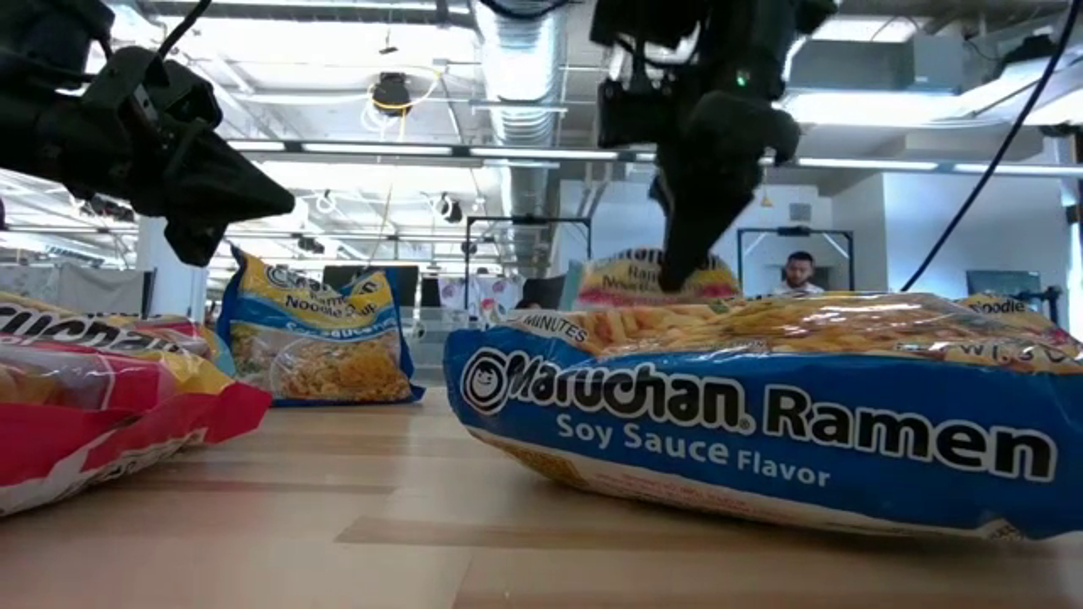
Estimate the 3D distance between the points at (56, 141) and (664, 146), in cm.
40.9
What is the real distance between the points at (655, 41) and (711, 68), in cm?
5.0
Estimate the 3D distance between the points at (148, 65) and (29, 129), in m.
0.111
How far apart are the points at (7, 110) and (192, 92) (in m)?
0.107
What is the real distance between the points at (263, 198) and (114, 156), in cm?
9.2
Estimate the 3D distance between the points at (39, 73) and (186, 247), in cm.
14.2
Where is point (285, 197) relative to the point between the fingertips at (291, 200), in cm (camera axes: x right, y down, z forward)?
-0.2, -0.1, -0.6
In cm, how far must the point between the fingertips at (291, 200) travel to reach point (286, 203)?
0.7
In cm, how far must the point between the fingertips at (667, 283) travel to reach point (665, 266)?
1.3
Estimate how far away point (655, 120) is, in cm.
36.0
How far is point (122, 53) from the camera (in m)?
0.324
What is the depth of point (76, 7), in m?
0.379
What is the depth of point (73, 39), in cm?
38.0
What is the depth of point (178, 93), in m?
0.401
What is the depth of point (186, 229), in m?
0.457
